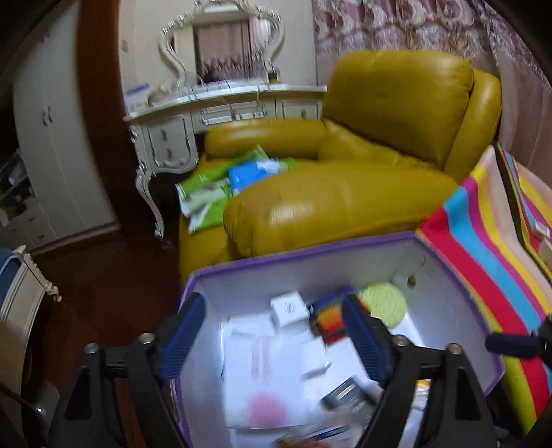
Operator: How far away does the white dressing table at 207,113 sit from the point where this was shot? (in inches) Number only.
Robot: 29.3
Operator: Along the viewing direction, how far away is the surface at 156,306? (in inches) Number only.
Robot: 29.7
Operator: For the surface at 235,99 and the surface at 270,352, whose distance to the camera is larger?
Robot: surface at 235,99
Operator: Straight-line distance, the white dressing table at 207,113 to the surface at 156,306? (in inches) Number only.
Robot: 32.5
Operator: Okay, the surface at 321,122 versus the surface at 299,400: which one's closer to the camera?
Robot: surface at 299,400
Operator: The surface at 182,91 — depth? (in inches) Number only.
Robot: 32.7
